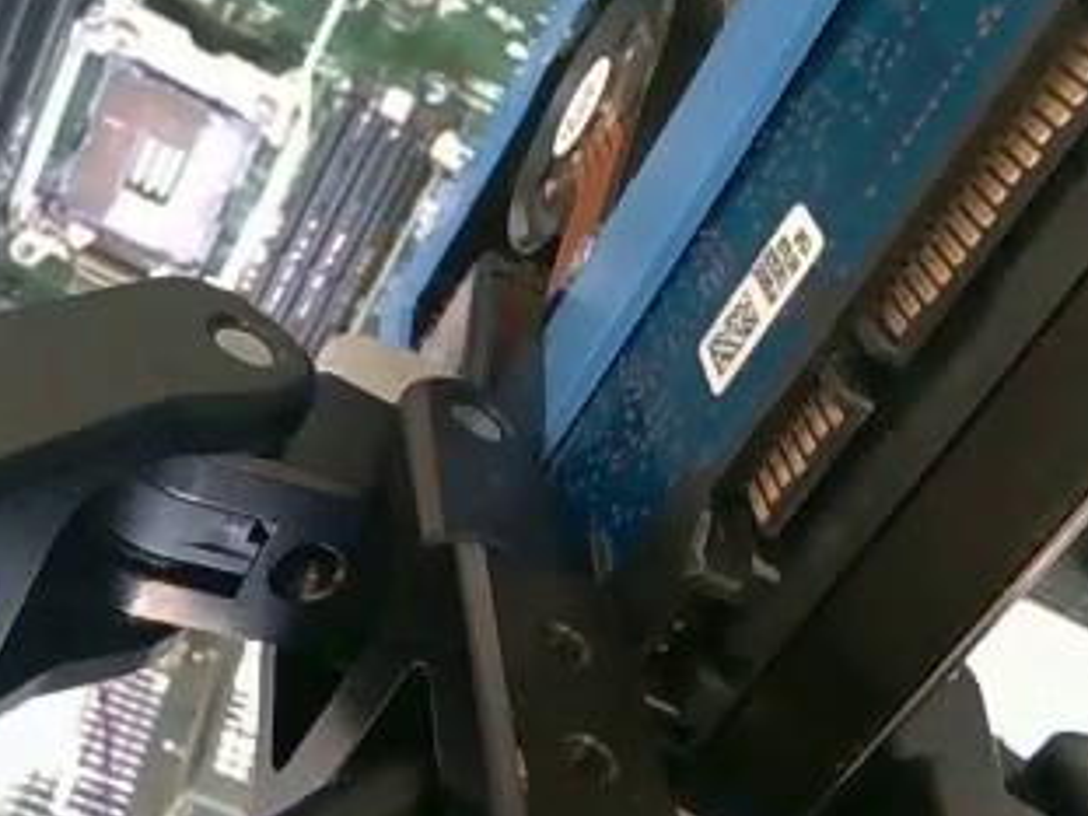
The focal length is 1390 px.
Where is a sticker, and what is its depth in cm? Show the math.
Location: (788, 250)
Opposite edges: (708, 371), (814, 219)
Size in pixels = sqrt((814 - 708)^2 + (371 - 219)^2) = 185 px
Real size ≈ 1.5 cm
Distance = focal length * real size / size in pixels = 1390 * 1.5 / 185 = 11.3 cm
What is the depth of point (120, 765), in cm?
45.8
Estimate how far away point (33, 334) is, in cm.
9.6
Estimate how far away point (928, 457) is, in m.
0.095
